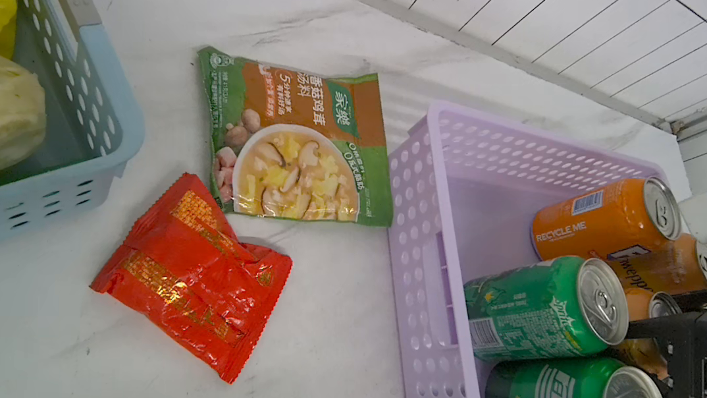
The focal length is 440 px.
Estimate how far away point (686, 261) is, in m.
0.371
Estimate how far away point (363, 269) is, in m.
0.348
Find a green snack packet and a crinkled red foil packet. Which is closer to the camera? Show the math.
Green snack packet: pixel (296, 127), depth ≈ 33.8 cm
Crinkled red foil packet: pixel (204, 283), depth ≈ 26.3 cm
Compare the depths: 26.3 < 33.8
Closer to the camera: crinkled red foil packet
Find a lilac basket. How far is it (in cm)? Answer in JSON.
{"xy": [480, 170], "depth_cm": 42.2}
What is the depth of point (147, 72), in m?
0.306
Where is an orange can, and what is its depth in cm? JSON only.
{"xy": [621, 220], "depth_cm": 37.4}
